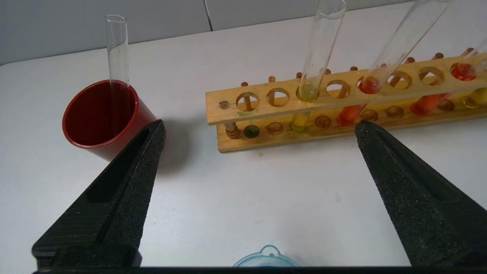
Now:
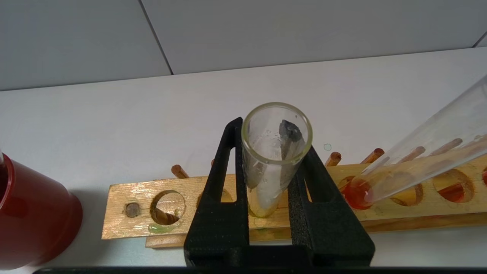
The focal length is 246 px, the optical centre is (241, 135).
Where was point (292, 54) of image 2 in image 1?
[310, 8]
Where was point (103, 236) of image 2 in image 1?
[208, 121]
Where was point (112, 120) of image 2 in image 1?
[170, 68]
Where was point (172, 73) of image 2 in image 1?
[211, 29]
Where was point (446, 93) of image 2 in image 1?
[436, 31]
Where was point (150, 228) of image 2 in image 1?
[238, 114]
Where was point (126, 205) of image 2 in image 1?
[219, 103]
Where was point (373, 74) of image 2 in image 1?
[377, 20]
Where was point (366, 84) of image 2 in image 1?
[372, 29]
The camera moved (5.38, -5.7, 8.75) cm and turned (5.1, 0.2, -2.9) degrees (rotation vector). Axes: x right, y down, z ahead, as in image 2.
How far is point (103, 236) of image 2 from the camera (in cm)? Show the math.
In image 1: (208, 121)
Lens distortion: small
With the camera's turn undone = (208, 121) rotated by (-5.1, -0.2, 2.9) degrees = (207, 141)
Disparity in x = 207 − 103 = 104 px
Pixels from centre = 207 − 241 = -34 px
Depth = (focal length × move right − pixels from centre × move ahead) / disparity = (246 × 5.38 − (-34) × 8.75) / 104 = (1323.48 − (-297.5)) / 104 = 1620.98 / 104 = 15.6 cm
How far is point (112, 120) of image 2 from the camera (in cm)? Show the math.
In image 1: (170, 68)
Lens distortion: small
With the camera's turn undone = (170, 68) rotated by (-5.1, -0.2, 2.9) degrees = (173, 88)
Disparity in x = 173 − 112 = 61 px
Pixels from centre = 173 − 241 = -68 px
Depth = (focal length × move right − pixels from centre × move ahead) / disparity = (246 × 5.38 − (-68) × 8.75) / 61 = (1323.48 − (-595)) / 61 = 1918.48 / 61 = 31.5 cm
